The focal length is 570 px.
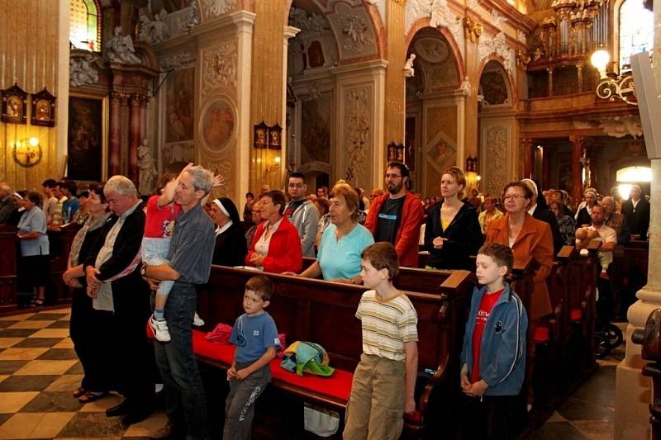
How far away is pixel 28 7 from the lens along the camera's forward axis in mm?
9500

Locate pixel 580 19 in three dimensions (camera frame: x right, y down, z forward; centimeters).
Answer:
(495, -397, 1119)

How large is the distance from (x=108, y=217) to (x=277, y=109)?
829 cm

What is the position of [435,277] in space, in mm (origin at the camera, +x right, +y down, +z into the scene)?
(805, 446, 4355)

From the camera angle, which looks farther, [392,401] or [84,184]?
[84,184]

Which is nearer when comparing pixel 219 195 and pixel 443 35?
pixel 219 195

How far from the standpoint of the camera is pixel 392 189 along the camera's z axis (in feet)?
16.2

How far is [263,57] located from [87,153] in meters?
6.59

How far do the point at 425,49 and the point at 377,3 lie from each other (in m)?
4.51

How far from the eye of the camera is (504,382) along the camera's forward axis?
3.21 metres

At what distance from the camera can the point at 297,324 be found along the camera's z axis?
3.98 metres

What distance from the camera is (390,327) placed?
289 centimetres

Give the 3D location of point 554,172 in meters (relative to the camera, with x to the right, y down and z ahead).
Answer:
(10.16, -2.13, 25.61)

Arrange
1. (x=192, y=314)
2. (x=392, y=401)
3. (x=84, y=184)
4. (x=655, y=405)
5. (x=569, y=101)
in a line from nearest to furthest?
1. (x=655, y=405)
2. (x=392, y=401)
3. (x=192, y=314)
4. (x=84, y=184)
5. (x=569, y=101)

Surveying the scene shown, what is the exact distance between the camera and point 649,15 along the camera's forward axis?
21078 mm

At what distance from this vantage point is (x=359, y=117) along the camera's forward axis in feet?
51.8

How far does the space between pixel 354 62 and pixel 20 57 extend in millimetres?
8727

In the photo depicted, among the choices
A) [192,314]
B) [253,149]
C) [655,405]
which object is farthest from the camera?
[253,149]

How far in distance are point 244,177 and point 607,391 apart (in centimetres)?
845

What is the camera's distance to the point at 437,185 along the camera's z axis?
65.8 ft

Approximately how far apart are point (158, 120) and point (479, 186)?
44.1 feet

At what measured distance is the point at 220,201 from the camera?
4598 mm
